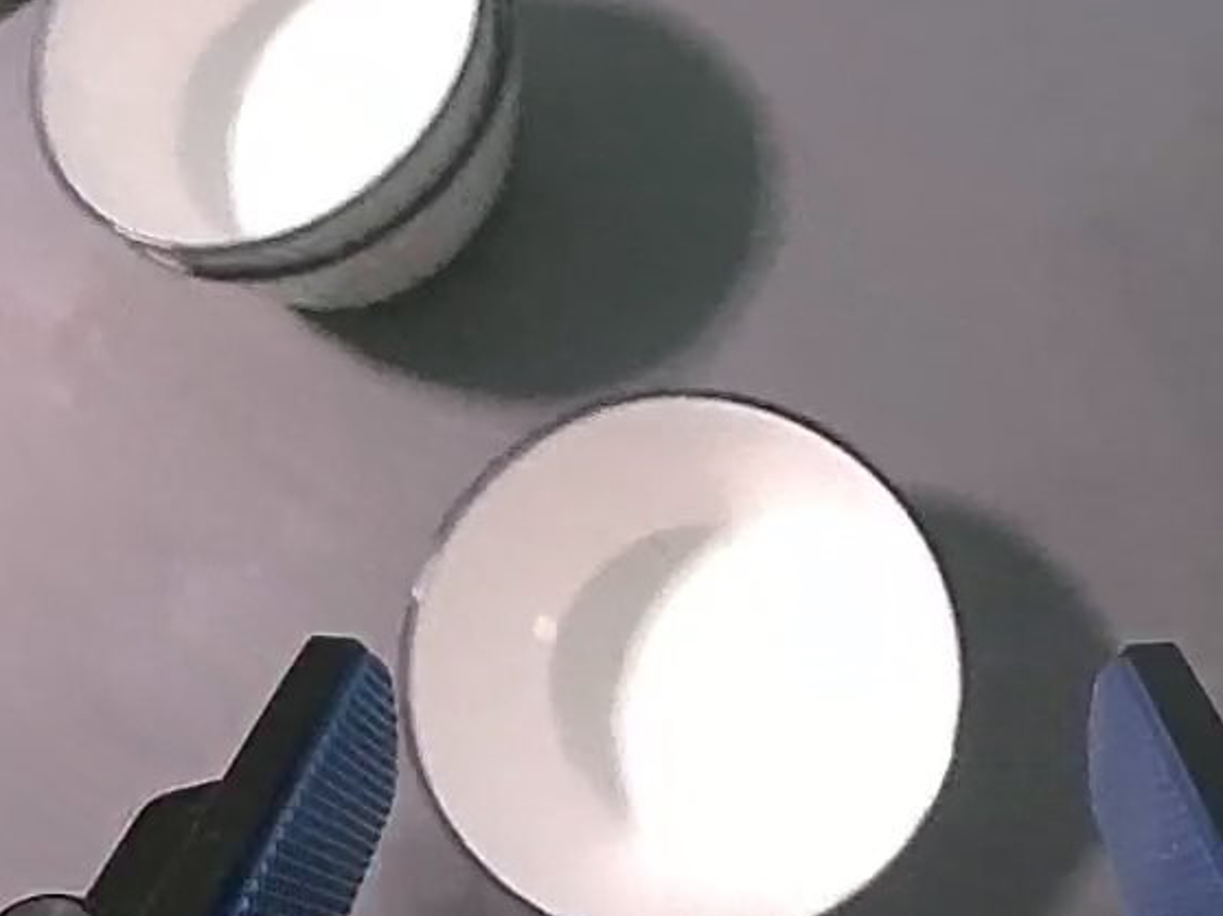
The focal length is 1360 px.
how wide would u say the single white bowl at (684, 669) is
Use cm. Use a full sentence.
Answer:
The width across the single white bowl at (684, 669) works out to 11.1 cm.
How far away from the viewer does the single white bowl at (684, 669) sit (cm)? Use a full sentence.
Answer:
The single white bowl at (684, 669) lies at roughly 30.3 cm from the camera.
